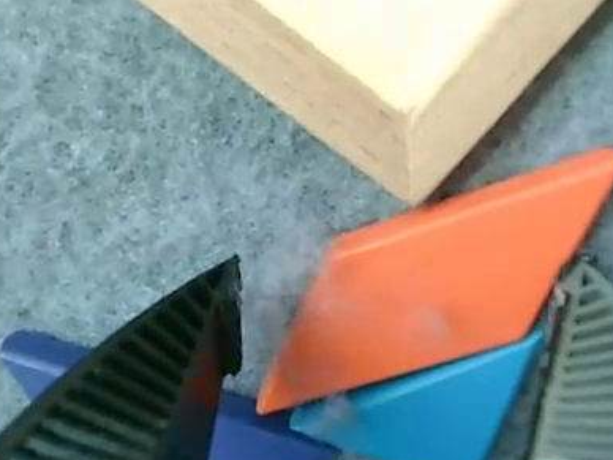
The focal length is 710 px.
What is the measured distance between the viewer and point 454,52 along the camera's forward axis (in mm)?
112

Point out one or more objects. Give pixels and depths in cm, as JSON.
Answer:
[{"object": "light blue triangle", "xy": [440, 419], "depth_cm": 12.9}, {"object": "orange parallelogram", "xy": [440, 280], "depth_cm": 11.9}]

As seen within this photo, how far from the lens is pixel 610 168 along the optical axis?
109 mm

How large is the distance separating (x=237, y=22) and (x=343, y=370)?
0.203 feet

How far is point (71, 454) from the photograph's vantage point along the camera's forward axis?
87 millimetres

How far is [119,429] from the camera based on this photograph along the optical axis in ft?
0.299

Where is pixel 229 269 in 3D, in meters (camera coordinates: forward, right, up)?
(0.122, -0.013, -0.007)

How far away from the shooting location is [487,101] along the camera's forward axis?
109 millimetres

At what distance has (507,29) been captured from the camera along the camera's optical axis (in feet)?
0.349

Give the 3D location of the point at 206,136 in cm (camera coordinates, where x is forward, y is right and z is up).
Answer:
(12.3, -1.7, 1.6)

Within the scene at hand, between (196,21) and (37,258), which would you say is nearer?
(196,21)

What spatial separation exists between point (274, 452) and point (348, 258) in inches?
1.67

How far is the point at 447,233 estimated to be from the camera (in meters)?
0.116

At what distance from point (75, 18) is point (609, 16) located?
8.6 centimetres

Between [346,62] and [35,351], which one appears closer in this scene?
[346,62]

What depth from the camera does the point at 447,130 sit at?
0.112m

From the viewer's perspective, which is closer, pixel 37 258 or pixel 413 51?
pixel 413 51

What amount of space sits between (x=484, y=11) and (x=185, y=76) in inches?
1.96
